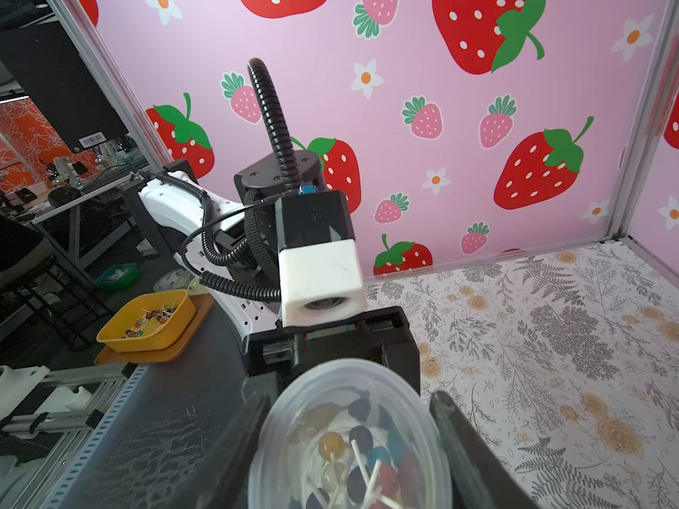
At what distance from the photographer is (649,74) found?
1.663ft

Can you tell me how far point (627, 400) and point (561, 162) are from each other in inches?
17.54

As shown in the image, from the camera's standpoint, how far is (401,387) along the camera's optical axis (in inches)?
3.67

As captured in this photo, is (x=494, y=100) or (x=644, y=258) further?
(x=644, y=258)

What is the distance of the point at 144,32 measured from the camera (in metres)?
0.549

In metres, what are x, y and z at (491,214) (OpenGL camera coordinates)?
(0.381, 0.094, -0.698)

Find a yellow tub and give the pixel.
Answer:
(143, 321)

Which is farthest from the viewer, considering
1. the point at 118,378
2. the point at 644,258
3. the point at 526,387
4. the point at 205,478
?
the point at 118,378

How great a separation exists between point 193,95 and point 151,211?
14.24 inches

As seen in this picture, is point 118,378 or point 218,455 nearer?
point 218,455

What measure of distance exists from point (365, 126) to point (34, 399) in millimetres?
1074

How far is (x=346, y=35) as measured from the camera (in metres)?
0.520

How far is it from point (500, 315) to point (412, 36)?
0.536 metres

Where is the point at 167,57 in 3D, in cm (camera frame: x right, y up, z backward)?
(-34.0, 36.5, -56.9)

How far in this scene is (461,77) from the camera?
1.772 ft

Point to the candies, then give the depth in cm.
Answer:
(357, 486), 9.2 cm

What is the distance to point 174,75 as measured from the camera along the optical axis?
0.587 metres

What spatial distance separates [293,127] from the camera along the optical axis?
2.040 feet

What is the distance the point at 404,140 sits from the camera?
617mm

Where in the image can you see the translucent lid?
(341, 383)
